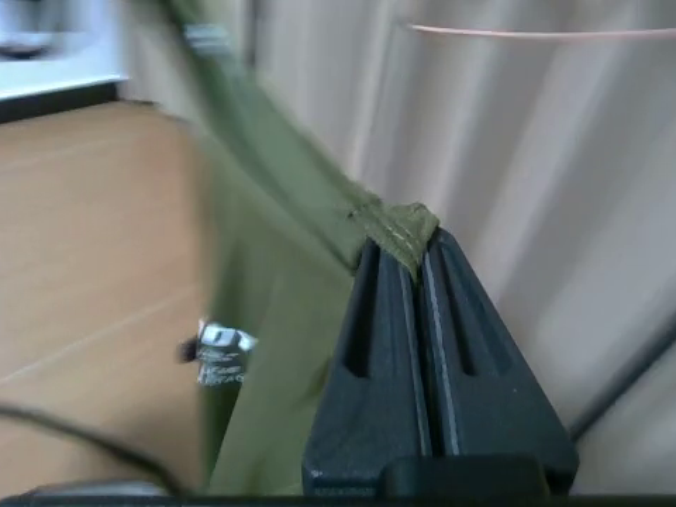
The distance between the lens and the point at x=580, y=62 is 666 millimetres.
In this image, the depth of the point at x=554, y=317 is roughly 899 millimetres.
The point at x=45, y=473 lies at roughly 935 millimetres from the camera.
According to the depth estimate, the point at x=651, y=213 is 683 millimetres from the camera.
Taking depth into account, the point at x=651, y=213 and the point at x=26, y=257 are 1468 millimetres apart.
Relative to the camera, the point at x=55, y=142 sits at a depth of 1634 millimetres.
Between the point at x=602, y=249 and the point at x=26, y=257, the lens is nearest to the point at x=602, y=249.
